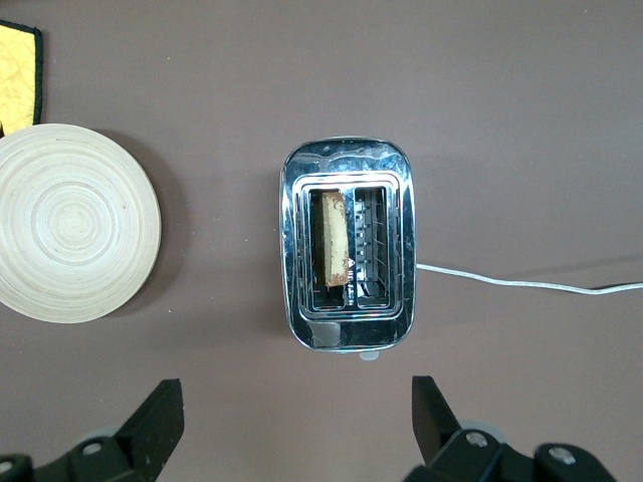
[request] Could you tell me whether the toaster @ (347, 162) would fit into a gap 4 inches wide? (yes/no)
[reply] No
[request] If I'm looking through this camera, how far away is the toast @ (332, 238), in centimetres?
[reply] That's 44.0 centimetres.
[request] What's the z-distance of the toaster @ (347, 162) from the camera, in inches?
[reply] 17.1 inches, roughly.
